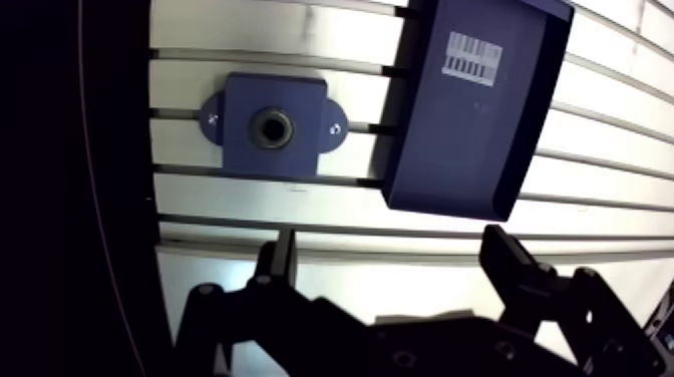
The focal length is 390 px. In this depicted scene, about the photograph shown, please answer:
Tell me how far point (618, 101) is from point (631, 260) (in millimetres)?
254

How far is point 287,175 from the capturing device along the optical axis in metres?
0.302

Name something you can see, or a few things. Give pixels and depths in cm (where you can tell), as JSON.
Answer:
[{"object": "dark ring", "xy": [272, 128]}, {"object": "barcode label", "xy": [473, 57], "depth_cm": 28.5}, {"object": "blue housing", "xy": [300, 99], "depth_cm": 27.5}, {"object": "dark blue tray", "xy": [452, 140], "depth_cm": 32.0}, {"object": "slotted table", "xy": [252, 206], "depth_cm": 33.9}]

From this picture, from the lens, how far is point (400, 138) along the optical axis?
30.0 cm

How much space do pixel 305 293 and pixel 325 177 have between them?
12.2 centimetres

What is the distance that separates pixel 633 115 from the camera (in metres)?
0.325

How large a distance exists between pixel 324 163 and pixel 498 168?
0.164 m

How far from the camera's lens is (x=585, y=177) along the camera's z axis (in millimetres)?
357

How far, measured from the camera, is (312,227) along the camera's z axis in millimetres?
362

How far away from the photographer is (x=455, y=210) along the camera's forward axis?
332mm

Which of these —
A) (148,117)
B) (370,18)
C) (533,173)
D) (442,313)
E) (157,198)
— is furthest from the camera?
(442,313)

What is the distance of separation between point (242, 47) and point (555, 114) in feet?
0.962

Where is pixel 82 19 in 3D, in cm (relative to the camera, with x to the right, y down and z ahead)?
(-19.6, -14.2, 24.7)

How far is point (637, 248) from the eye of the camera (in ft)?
1.390

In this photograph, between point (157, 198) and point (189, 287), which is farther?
point (189, 287)

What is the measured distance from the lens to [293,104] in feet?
0.907

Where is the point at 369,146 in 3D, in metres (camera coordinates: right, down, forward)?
(0.040, -0.038, 0.323)

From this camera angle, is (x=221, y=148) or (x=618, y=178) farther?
(x=618, y=178)
